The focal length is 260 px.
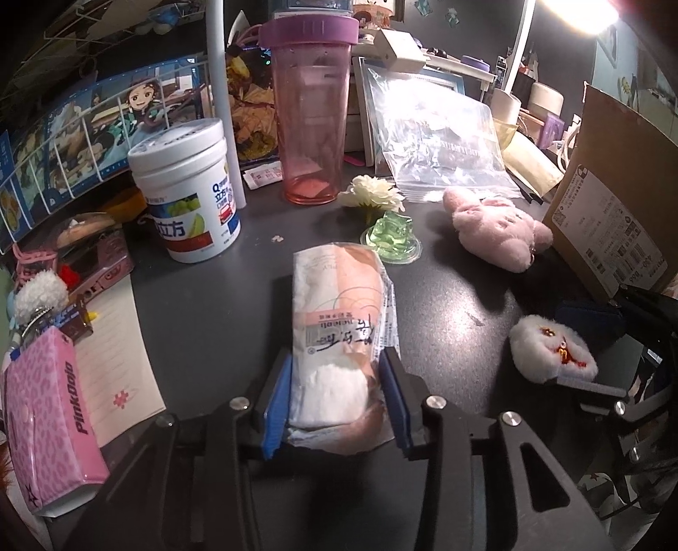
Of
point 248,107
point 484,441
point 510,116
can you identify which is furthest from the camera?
point 510,116

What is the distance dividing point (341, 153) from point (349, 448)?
216mm

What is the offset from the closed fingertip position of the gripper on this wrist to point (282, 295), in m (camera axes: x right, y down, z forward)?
(-0.034, -0.029, 0.030)

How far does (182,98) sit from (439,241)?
0.26 metres

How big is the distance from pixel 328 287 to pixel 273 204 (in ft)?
0.45

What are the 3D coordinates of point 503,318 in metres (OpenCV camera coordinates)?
(0.114, 0.022, 0.153)

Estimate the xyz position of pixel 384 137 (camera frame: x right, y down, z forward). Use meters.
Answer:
(0.047, -0.150, 0.229)

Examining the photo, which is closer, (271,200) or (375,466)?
(375,466)

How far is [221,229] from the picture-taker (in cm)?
17.3

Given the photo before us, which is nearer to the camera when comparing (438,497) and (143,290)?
(438,497)

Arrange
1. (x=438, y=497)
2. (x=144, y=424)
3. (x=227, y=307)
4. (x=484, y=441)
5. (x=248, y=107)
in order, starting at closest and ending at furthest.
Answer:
(x=438, y=497), (x=484, y=441), (x=144, y=424), (x=227, y=307), (x=248, y=107)

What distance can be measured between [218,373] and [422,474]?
11.6 cm

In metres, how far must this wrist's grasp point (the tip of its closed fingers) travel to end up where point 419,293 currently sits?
0.07

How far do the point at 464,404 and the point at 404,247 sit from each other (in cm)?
11.9

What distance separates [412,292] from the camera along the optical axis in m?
0.17

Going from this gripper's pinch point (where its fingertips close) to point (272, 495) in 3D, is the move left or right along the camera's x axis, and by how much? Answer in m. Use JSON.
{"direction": "left", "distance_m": 0.029}

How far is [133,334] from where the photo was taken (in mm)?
133

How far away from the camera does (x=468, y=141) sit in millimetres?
271

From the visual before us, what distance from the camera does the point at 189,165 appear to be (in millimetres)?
125

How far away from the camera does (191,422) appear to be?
0.07 meters

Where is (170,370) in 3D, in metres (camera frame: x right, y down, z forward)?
(-0.096, 0.049, 0.122)

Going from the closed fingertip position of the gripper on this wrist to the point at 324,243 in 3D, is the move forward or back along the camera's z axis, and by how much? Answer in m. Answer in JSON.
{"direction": "forward", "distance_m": 0.064}

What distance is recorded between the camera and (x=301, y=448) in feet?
0.34

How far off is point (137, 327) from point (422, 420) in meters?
0.18

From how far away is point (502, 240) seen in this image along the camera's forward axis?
0.15 m

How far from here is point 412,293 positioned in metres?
0.17

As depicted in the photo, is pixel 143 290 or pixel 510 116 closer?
pixel 143 290
